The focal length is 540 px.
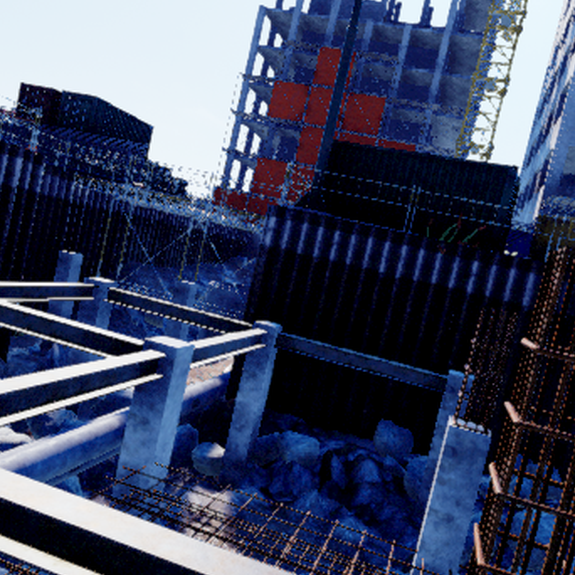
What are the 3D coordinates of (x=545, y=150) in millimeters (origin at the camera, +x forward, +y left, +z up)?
(32122, -15987, 8440)

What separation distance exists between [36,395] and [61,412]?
894cm

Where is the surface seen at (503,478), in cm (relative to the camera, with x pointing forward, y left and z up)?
(290, -122, -107)

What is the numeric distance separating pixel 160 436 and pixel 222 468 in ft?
18.1

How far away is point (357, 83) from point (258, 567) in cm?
5742

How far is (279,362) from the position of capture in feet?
53.2

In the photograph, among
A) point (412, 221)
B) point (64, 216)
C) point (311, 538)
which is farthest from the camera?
point (64, 216)

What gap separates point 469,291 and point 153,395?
9259 millimetres

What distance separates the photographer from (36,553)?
3.82 m

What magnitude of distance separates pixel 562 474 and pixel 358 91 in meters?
48.4

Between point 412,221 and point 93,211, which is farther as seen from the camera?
point 93,211

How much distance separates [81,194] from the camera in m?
26.6

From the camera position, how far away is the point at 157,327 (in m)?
29.5

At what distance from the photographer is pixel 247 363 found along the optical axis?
1382cm

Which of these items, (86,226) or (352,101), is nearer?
(86,226)

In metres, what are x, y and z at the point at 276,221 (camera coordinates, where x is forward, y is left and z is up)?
(16.22, 0.27, 1.97)

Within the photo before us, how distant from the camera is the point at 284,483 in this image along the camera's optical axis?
13.5m

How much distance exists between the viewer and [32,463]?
946cm

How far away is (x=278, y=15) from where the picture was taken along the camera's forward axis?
59.5 meters

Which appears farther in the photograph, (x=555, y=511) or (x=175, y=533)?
(x=175, y=533)

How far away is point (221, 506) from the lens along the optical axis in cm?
1250

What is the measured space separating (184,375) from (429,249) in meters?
8.49

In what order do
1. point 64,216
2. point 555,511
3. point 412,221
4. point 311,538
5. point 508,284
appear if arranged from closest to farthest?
point 555,511 → point 311,538 → point 508,284 → point 412,221 → point 64,216
